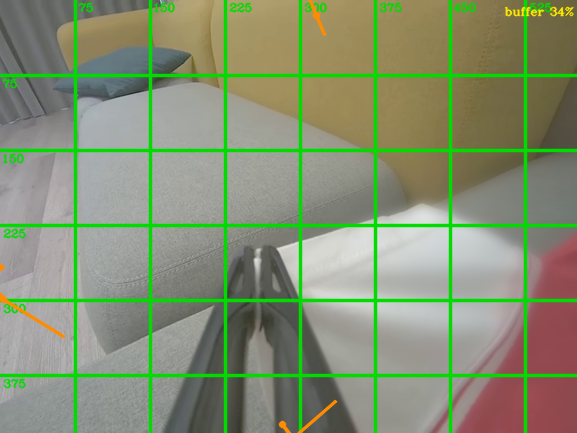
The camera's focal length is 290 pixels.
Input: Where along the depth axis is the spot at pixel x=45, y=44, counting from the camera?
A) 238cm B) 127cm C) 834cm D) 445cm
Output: A) 238cm
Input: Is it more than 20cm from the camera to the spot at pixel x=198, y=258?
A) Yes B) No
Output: A) Yes
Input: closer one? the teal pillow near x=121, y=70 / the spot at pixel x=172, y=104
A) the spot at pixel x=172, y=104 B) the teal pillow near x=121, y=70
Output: A) the spot at pixel x=172, y=104
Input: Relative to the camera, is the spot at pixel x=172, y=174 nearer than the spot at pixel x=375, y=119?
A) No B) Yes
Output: B) Yes
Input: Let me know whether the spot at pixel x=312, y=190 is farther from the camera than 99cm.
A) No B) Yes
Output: A) No
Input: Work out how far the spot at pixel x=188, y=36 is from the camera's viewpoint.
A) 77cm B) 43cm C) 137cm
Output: C) 137cm
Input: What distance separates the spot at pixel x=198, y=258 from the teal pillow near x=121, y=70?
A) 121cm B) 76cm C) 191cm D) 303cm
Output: A) 121cm
